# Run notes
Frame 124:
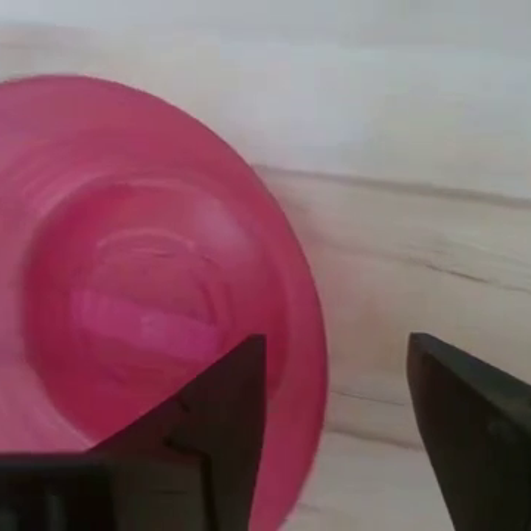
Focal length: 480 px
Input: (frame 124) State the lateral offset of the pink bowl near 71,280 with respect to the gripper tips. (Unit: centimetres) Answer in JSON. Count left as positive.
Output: {"left_cm": 7.9}
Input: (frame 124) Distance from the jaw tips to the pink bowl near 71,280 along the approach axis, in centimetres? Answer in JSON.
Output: {"value_cm": 4.1}
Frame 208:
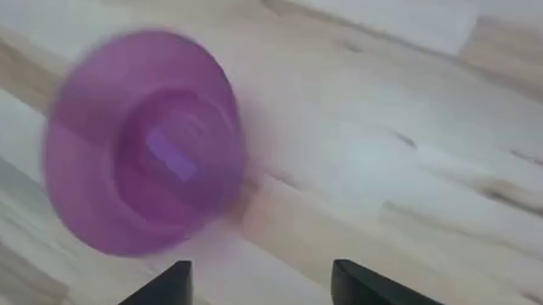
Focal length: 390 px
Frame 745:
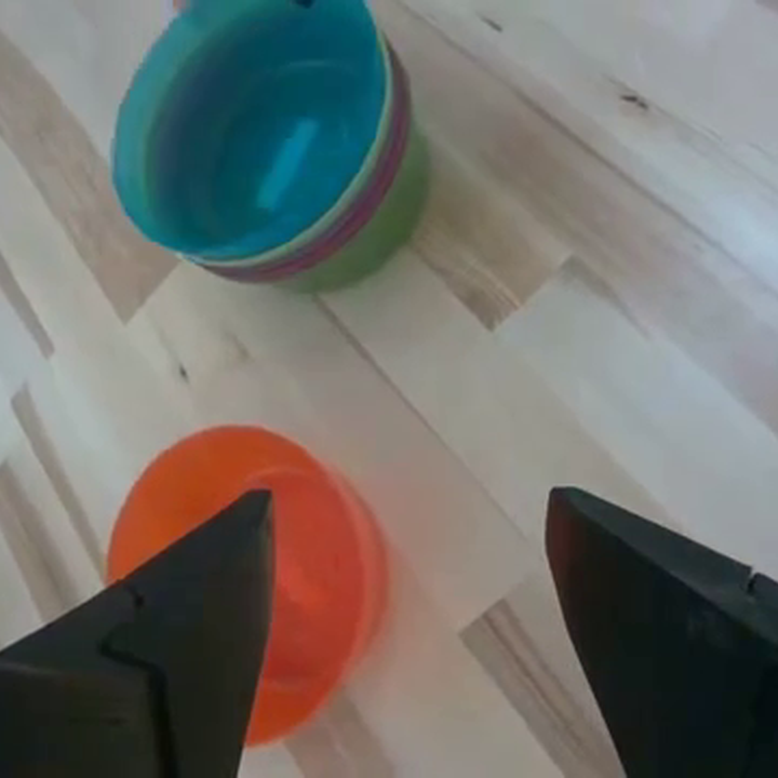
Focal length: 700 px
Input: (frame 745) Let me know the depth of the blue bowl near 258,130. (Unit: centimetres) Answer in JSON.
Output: {"value_cm": 32.5}
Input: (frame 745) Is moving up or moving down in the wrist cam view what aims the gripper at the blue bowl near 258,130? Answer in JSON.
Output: {"value": "up"}
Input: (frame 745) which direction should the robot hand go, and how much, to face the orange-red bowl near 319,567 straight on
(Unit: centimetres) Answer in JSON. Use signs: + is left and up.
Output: {"left_cm": 2.1, "up_cm": -11.7}
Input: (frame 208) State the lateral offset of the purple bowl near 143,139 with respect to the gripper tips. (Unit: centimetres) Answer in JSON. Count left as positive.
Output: {"left_cm": 6.3}
